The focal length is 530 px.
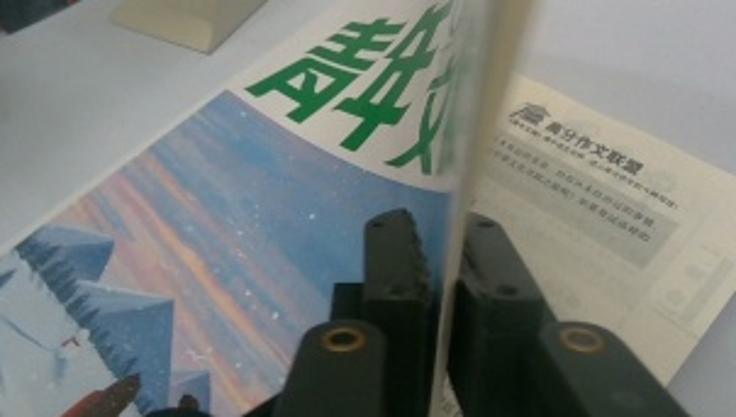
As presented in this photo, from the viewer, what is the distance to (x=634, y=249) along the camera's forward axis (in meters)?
0.161

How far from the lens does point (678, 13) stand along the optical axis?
0.218 m

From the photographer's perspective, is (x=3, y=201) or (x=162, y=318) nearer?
(x=162, y=318)

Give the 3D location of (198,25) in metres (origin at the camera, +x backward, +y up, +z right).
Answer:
(-0.274, 0.093, -0.086)

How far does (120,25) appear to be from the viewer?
287mm

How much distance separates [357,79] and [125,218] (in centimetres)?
10.9

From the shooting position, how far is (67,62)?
27.7 centimetres

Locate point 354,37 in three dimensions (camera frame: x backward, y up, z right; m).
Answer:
(-0.247, 0.079, -0.006)

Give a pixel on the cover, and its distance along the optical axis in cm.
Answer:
(232, 213), 19.8 cm

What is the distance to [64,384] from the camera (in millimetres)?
170

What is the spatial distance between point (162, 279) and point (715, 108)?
0.675 feet

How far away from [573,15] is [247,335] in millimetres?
187

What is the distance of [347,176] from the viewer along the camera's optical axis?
0.199 metres

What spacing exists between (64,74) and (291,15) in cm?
11.8

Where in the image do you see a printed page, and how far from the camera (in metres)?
(622, 213), 0.169 metres

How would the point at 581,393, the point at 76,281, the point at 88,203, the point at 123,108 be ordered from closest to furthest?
the point at 581,393 < the point at 76,281 < the point at 88,203 < the point at 123,108

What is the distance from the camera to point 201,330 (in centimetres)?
17.2

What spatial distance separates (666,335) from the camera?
145 mm

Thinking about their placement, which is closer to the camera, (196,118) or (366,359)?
(366,359)
